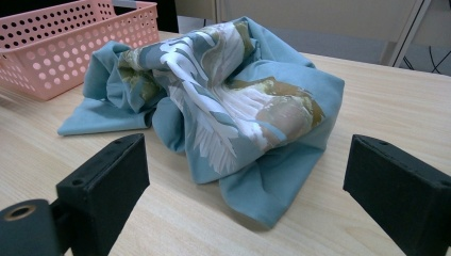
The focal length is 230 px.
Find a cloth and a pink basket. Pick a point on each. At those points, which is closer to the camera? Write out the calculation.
Cloth: at (246, 109), depth ≈ 19.8 cm
Pink basket: at (60, 36), depth ≈ 34.0 cm
Comparison: 19.8 < 34.0
Closer to the camera: cloth
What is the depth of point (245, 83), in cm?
23.7
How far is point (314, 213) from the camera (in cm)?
20.0
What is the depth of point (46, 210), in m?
0.06
